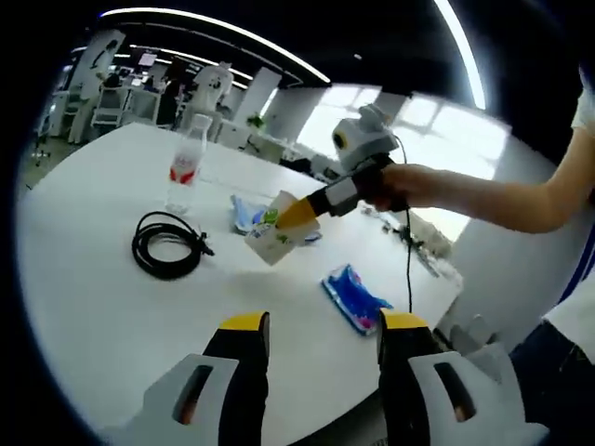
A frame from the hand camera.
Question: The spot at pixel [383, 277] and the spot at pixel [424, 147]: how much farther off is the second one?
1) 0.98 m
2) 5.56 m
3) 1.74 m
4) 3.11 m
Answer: 3)

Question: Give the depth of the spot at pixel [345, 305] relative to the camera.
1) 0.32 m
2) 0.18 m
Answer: 1)

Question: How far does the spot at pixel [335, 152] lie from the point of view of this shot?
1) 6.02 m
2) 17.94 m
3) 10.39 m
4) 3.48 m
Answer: 4)

